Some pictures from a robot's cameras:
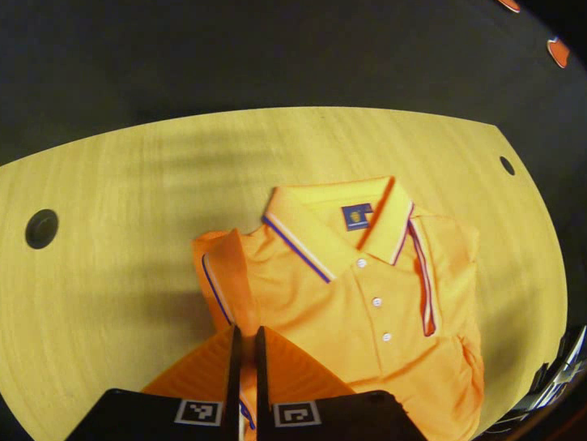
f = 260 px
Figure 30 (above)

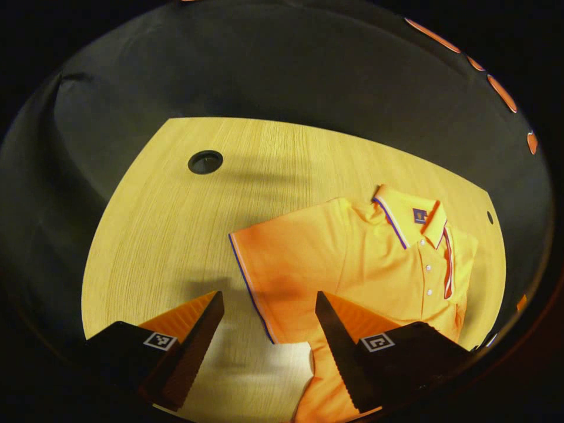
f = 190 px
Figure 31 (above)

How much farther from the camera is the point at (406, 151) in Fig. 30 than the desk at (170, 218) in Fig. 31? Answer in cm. 16 cm
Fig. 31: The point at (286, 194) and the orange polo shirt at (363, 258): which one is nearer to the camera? the orange polo shirt at (363, 258)
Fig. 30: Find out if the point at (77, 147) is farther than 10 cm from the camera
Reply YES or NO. YES
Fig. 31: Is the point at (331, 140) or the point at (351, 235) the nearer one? the point at (351, 235)
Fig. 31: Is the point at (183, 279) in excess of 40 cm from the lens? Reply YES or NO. NO
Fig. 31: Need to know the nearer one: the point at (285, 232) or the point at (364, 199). the point at (285, 232)
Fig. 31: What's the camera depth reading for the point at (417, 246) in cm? 24 cm
